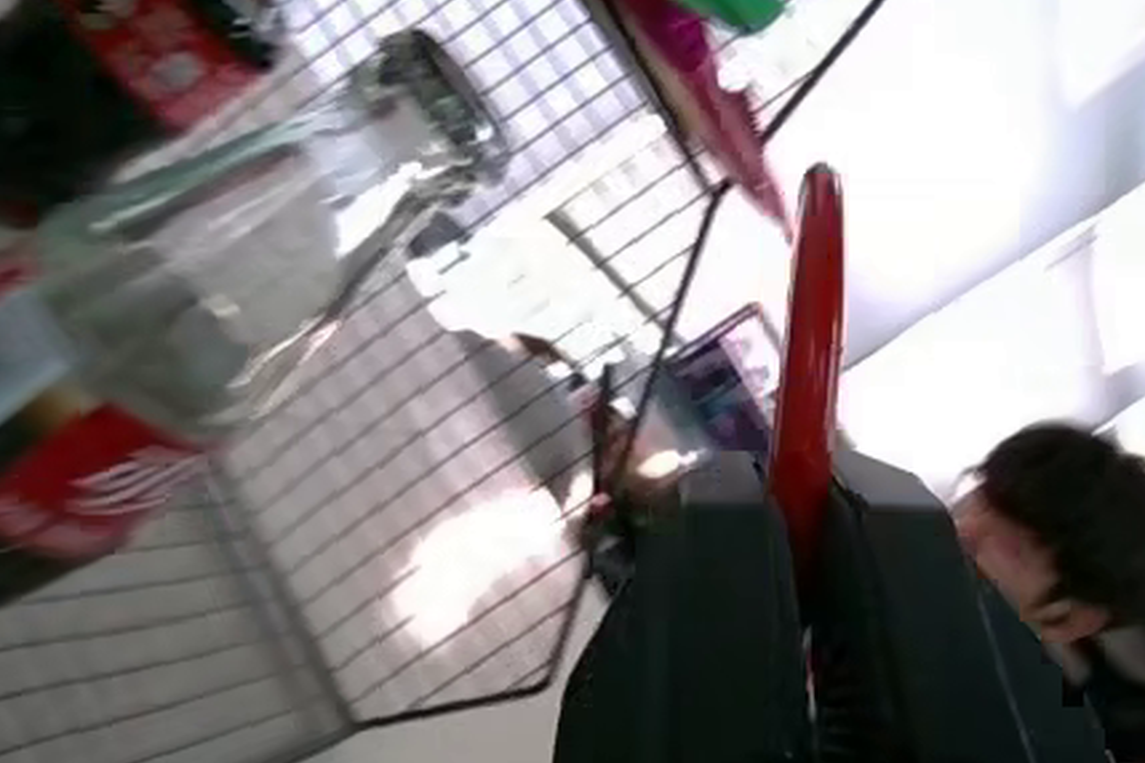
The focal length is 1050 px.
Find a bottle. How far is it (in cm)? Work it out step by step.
Pixel: (22, 414)
Edges: (31, 232), (193, 473)
Span in the image = sqrt((193 - 31)^2 + (473 - 232)^2) = 290 px
True span: about 4.9 cm
Distance from the camera = focal length * true span / span in the image = 1050 * 4.9 / 290 = 17.7 cm
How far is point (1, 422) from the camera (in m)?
0.17
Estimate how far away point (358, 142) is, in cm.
17.8
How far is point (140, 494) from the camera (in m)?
0.18
